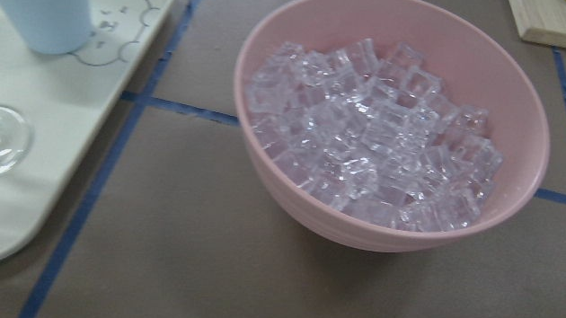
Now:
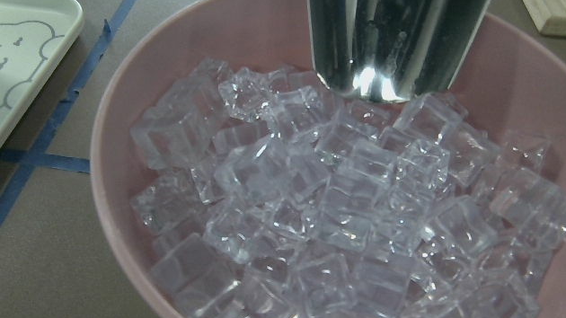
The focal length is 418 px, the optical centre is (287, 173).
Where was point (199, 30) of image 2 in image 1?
[285, 22]
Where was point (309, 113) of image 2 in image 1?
[350, 85]
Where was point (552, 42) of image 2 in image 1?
[530, 47]
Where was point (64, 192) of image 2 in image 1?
[170, 125]
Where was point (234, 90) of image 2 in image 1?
[304, 65]
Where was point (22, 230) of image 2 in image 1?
[144, 147]
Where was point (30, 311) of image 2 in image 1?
[157, 198]
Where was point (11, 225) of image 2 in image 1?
[137, 144]
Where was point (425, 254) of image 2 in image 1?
[418, 179]
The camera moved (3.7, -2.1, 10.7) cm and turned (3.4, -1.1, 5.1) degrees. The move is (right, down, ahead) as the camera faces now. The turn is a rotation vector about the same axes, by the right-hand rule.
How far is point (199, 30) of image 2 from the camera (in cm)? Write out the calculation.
In image 1: (285, 22)
Lens distortion: small
With the camera's turn undone = (285, 22) rotated by (-3.4, 1.1, -5.1) degrees = (281, 50)
Disparity in x = 281 − 199 = 82 px
Pixels from centre = 281 − 287 = -6 px
Depth = (focal length × move right − pixels from centre × move ahead) ÷ disparity = (418 × 3.7 − (-6) × 10.7) ÷ 82 = (1546.6 − (-64.2)) ÷ 82 = 1610.8 ÷ 82 = 19.6 cm
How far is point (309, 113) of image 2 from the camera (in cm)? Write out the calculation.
In image 1: (350, 85)
Lens distortion: small
With the camera's turn undone = (350, 85) rotated by (-3.4, 1.1, -5.1) degrees = (351, 105)
Disparity in x = 351 − 309 = 42 px
Pixels from centre = 351 − 287 = 64 px
Depth = (focal length × move right − pixels from centre × move ahead) ÷ disparity = (418 × 3.7 − 64 × 10.7) ÷ 42 = (1546.6 − 684.8) ÷ 42 = 861.8 ÷ 42 = 20.5 cm
